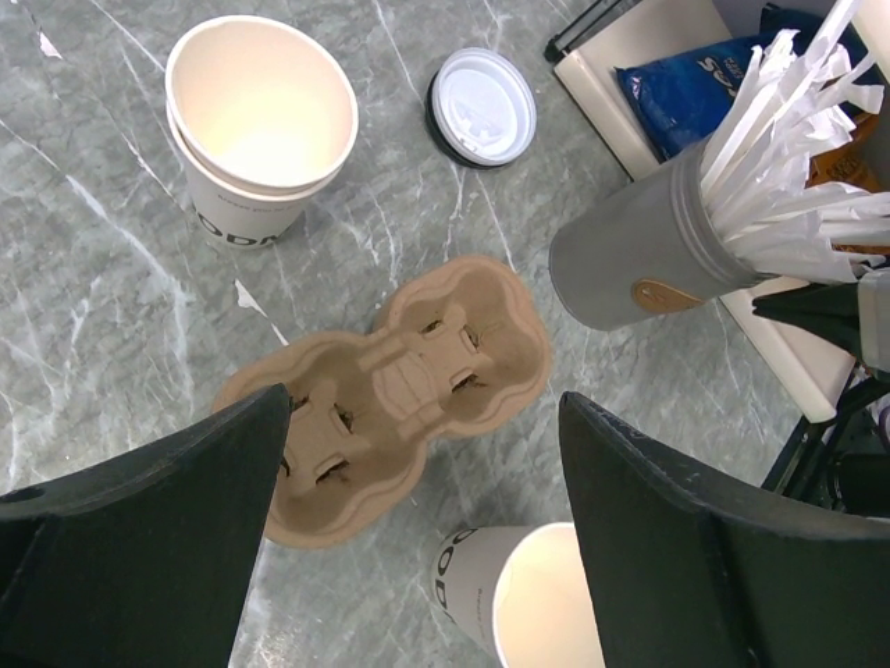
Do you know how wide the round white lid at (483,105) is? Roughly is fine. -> ~9 centimeters.
